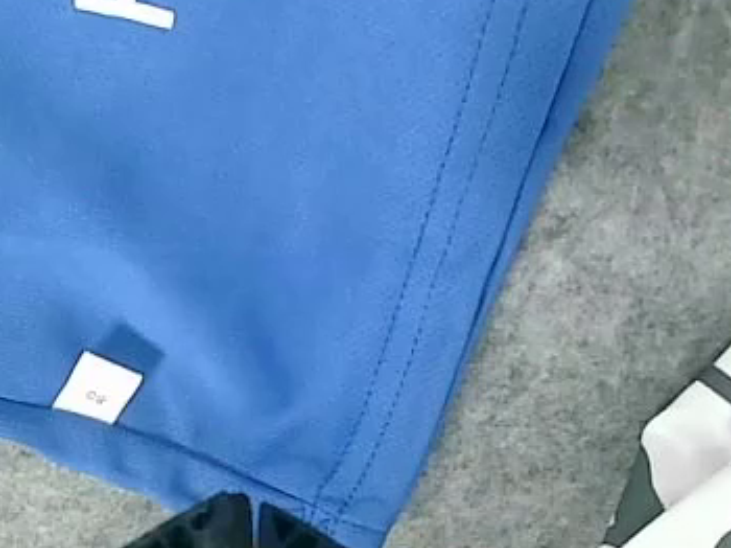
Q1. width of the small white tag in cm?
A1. 1.4 centimeters

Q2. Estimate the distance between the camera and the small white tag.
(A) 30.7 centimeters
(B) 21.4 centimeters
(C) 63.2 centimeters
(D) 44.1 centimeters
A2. (B) 21.4 centimeters

